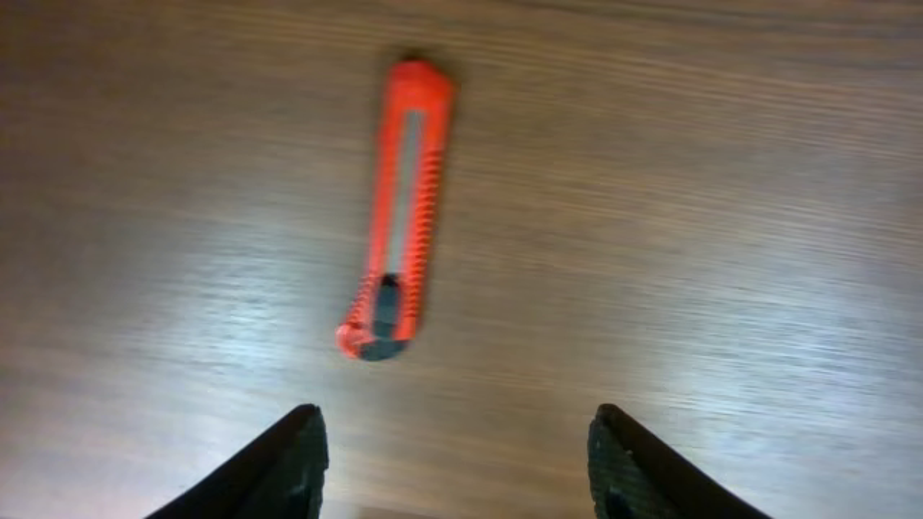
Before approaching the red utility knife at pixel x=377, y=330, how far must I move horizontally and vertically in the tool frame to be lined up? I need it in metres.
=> left: 0.041, down: 0.061
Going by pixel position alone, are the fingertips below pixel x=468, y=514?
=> no
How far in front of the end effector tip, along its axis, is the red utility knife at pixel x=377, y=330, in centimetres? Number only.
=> 12.2
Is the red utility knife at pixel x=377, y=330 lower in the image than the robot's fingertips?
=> no
